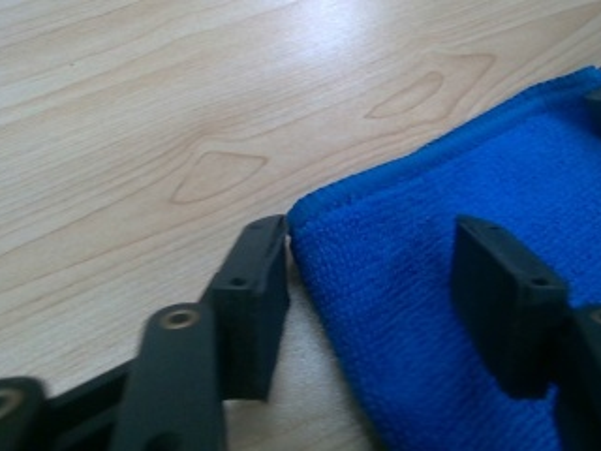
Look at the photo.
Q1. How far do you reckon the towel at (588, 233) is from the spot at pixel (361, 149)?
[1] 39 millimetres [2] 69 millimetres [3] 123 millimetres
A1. 2

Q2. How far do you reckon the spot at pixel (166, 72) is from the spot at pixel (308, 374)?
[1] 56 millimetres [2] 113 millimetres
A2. 2

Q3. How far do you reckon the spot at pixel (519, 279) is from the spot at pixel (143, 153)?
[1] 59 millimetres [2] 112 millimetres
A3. 2

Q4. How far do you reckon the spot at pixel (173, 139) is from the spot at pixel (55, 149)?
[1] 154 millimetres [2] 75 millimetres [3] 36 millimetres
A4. 3

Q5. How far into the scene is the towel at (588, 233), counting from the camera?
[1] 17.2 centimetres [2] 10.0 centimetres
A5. 2

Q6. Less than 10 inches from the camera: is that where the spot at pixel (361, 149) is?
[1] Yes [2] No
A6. 1

